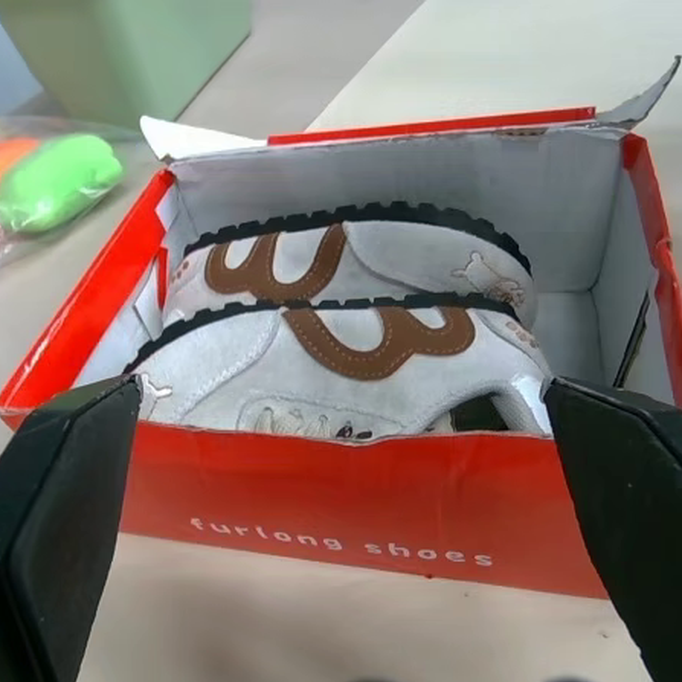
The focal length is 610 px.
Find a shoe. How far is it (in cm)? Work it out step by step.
Pixel: (397, 250)
Endpoints: (181, 263), (529, 266)
Span in the image = sqrt((529 - 181)^2 + (266 - 263)^2) = 348 px
Physical span ≈ 13.6 cm
Distance = focal length * physical span / span in the image = 610 * 13.6 / 348 = 23.8 cm
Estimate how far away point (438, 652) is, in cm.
18.2
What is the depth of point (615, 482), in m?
0.081
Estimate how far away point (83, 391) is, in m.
0.088
